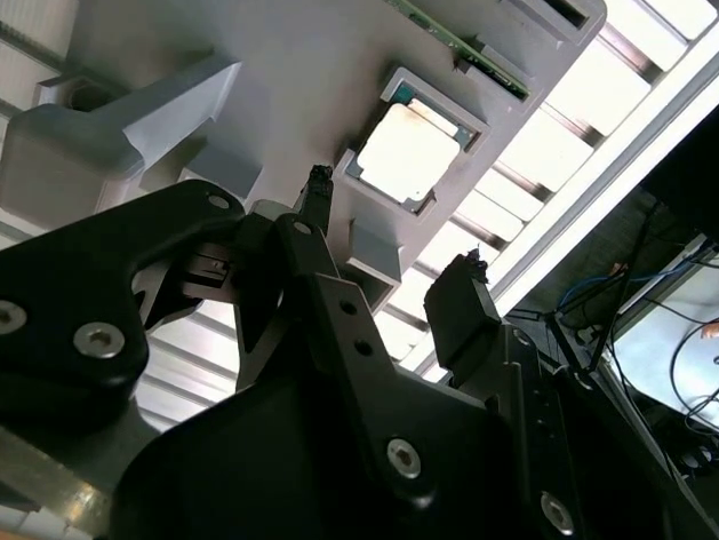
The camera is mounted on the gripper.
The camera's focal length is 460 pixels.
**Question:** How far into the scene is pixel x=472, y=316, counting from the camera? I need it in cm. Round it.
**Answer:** 13 cm

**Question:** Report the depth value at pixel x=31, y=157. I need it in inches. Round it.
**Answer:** 4 in

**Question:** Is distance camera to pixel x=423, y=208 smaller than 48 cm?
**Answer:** Yes

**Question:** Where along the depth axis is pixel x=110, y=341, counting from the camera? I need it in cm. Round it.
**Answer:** 6 cm

